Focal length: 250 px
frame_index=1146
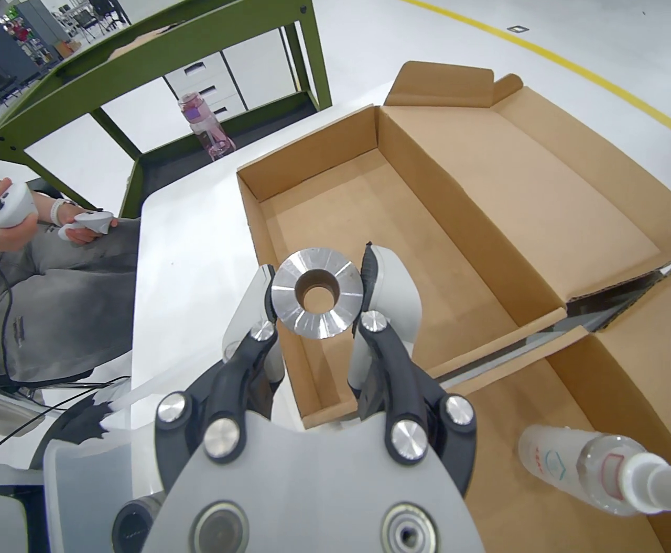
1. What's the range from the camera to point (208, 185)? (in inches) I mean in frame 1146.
The estimated depth of point (208, 185) from the camera is 18 inches.
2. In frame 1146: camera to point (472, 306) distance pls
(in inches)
Along the camera's viewing axis, point (472, 306) is 10 inches out.
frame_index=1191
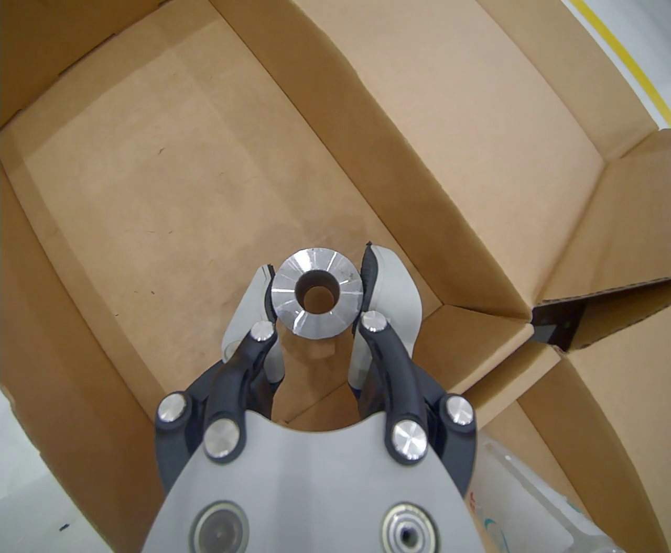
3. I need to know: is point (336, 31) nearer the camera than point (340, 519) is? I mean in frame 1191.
no
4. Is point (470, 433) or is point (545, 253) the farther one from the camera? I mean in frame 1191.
Between point (470, 433) and point (545, 253), the greater distance from the camera belongs to point (545, 253).
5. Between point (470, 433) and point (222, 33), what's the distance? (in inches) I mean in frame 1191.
Point (470, 433) and point (222, 33) sit about 10 inches from each other.
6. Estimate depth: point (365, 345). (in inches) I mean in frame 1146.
The distance between the camera and point (365, 345) comes out to 3 inches.
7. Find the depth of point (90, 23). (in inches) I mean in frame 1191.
Measured from the camera, point (90, 23) is 6 inches away.
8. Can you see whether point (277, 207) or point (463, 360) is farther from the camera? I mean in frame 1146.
Measured from the camera, the farther of point (277, 207) and point (463, 360) is point (277, 207).
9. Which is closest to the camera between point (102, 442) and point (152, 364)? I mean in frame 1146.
Looking at point (102, 442) and point (152, 364), the camera sits closer to point (102, 442).
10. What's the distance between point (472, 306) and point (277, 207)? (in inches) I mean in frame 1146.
The Euclidean distance from point (472, 306) to point (277, 207) measures 11 inches.
